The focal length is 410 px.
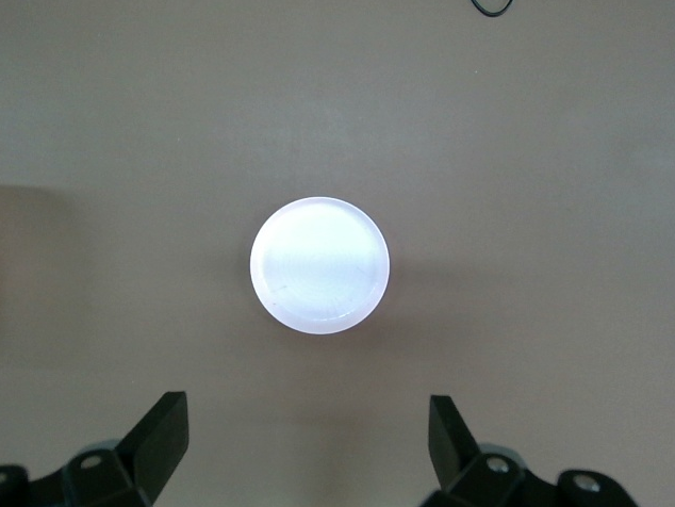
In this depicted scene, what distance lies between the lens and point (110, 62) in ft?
1.734

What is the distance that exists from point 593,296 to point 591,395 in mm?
145

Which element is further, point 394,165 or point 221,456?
point 221,456

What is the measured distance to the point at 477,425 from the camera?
58.8cm

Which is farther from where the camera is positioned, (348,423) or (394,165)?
(348,423)

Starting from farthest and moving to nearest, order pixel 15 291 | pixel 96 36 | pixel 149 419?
1. pixel 15 291
2. pixel 96 36
3. pixel 149 419

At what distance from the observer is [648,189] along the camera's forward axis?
54.1 centimetres

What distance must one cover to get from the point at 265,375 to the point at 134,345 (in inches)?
7.48

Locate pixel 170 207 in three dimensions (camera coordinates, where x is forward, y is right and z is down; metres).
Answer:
(0.554, -0.224, -0.062)

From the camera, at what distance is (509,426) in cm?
58.8

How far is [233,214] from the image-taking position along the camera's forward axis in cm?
55.4

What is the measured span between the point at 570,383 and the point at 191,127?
0.631 metres

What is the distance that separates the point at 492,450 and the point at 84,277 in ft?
2.069

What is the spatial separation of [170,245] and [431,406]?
1.631ft

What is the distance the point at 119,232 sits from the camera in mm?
559

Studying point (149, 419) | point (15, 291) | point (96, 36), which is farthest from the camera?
point (15, 291)

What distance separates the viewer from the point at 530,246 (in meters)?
0.554

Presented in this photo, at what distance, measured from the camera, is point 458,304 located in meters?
0.566

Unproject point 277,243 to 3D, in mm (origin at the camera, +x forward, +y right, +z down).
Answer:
(552, -80, -13)

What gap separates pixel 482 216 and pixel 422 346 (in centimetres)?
19.6

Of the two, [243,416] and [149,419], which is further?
[243,416]

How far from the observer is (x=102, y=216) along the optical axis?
556mm

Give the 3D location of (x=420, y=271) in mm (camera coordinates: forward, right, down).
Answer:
(561, 112, 24)
